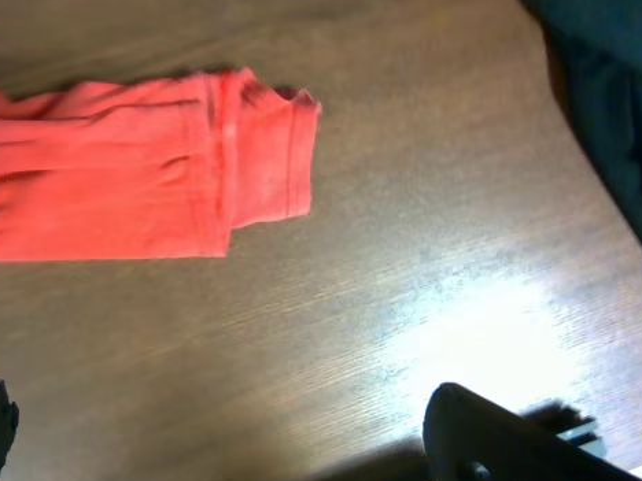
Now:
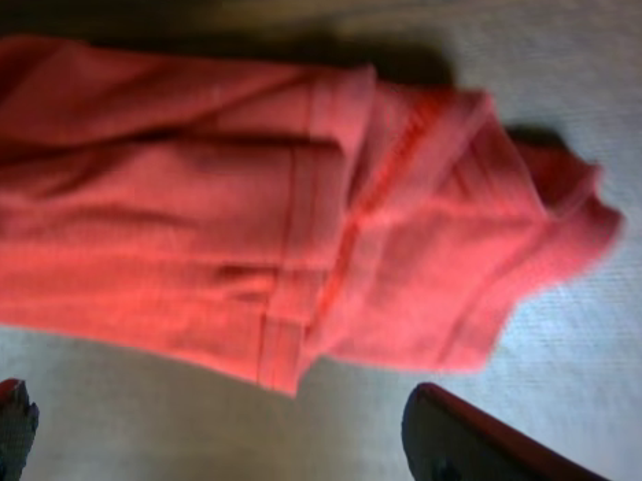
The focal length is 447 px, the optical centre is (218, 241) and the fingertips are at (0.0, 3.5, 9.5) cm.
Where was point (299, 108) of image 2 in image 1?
[178, 89]
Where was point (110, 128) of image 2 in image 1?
[101, 107]
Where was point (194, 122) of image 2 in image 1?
[136, 102]
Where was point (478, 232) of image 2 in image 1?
[269, 124]
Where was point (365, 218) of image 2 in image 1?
[222, 132]
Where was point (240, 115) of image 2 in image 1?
[156, 96]
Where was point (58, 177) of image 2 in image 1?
[83, 121]
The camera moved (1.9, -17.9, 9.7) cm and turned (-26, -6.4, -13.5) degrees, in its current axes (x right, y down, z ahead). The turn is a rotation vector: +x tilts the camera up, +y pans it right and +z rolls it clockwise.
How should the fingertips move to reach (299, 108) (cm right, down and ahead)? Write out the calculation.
Same point in image 1: (178, 89)
Lens distortion: small
With the camera's turn undone = (178, 89) rotated by (26, 6.4, 13.5) degrees = (302, -202)
Disparity in y = -202 − 108 = -310 px
Pixels from centre = -202 − 241 = -443 px
Depth = (focal length × move down − pixels from centre × move ahead) ÷ disparity = (447 × (-17.9) − (-443) × 9.7) ÷ (-310) = (-8001.3 − (-4297.1)) ÷ (-310) = -3704.2 ÷ (-310) = 11.9 cm
Right of the camera = (x − centre x) × depth ÷ focal length = (299 − 218) × 11.9 ÷ 447 = 2.2 cm
Down from the camera = (y − centre y) × depth ÷ focal length = (108 − 241) × 11.9 ÷ 447 = -3.5 cm
From the fingertips = (right, down, depth) − fingertips = (2.2, -3.5, 11.9) − (0.0, 3.5, 9.5) = (2.2, -7.0, 2.4) cm
Would closing now pinch that exact spot? no
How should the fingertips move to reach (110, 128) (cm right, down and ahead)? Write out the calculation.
Same point in image 1: (101, 107)
Lens distortion: small
With the camera's turn undone = (101, 107) rotated by (26, 6.4, 13.5) degrees = (198, -191)
Disparity in y = -191 − 128 = -319 px
Pixels from centre = -191 − 241 = -432 px
Depth = (focal length × move down − pixels from centre × move ahead) ÷ disparity = (447 × (-17.9) − (-432) × 9.7) ÷ (-319) = (-8001.3 − (-4190.4)) ÷ (-319) = -3810.9 ÷ (-319) = 11.9 cm
Right of the camera = (x − centre x) × depth ÷ focal length = (110 − 218) × 11.9 ÷ 447 = -2.9 cm
Down from the camera = (y − centre y) × depth ÷ focal length = (128 − 241) × 11.9 ÷ 447 = -3.0 cm
From the fingertips = (right, down, depth) − fingertips = (-2.9, -3.0, 11.9) − (0.0, 3.5, 9.5) = (-2.9, -6.5, 2.4) cm
Would closing now pinch that exact spot? no
